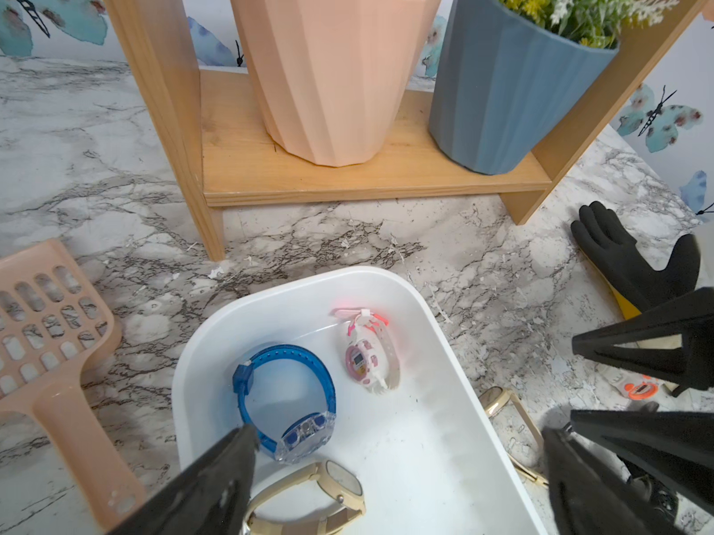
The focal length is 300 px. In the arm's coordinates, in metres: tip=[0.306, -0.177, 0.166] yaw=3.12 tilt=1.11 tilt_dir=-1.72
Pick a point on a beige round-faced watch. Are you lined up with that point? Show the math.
Beige round-faced watch: pixel (340, 483)
Spot straight below the gripper: (345, 474)
Offset right in the picture ≈ -0.004 m
Offset up in the picture ≈ -0.006 m
Picture right, in the arm's axes = (cos(yaw), sin(yaw)) = (cos(3.12), sin(3.12)) = (-1.000, 0.022)
Picture up, in the arm's axes = (-sin(yaw), cos(yaw)) = (-0.022, -1.000)
Move = offset right × picture right + offset up × picture up = -0.004 × (-1.000, 0.022) + (-0.006) × (-0.022, -1.000) = (0.004, 0.006) m
Goal = tip + move = (0.306, -0.177) + (0.004, 0.006) = (0.310, -0.171) m
Distance to move = √(0.004² + 0.006²) = 0.007 m
Lined up (within 0.02 m)? 0.007 < 0.02, so yes
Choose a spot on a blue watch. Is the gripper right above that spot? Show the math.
Blue watch: pixel (307, 435)
Spot straight below the gripper: (345, 474)
Offset right in the picture ≈ -0.027 m
Offset up in the picture ≈ 0.017 m
Picture right, in the arm's axes = (cos(yaw), sin(yaw)) = (cos(3.12), sin(3.12)) = (-1.000, 0.022)
Picture up, in the arm's axes = (-sin(yaw), cos(yaw)) = (-0.022, -1.000)
Move = offset right × picture right + offset up × picture up = -0.027 × (-1.000, 0.022) + 0.017 × (-0.022, -1.000) = (0.027, -0.018) m
Goal = tip + move = (0.306, -0.177) + (0.027, -0.018) = (0.333, -0.195) m
Distance to move = √(0.027² + (-0.018)²) = 0.032 m
Lined up (within 0.02 m)? 0.032 ≥ 0.02, so no
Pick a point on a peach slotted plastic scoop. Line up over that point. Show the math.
Peach slotted plastic scoop: pixel (42, 329)
Spot straight below the gripper: (345, 474)
Offset right in the picture ≈ -0.220 m
Offset up in the picture ≈ 0.078 m
Picture right, in the arm's axes = (cos(yaw), sin(yaw)) = (cos(3.12), sin(3.12)) = (-1.000, 0.022)
Picture up, in the arm's axes = (-sin(yaw), cos(yaw)) = (-0.022, -1.000)
Move = offset right × picture right + offset up × picture up = -0.220 × (-1.000, 0.022) + 0.078 × (-0.022, -1.000) = (0.218, -0.083) m
Goal = tip + move = (0.306, -0.177) + (0.218, -0.083) = (0.524, -0.260) m
Distance to move = √(0.218² + (-0.083)²) = 0.233 m
Already lined up (within 0.02 m)? 0.233 ≥ 0.02, so no
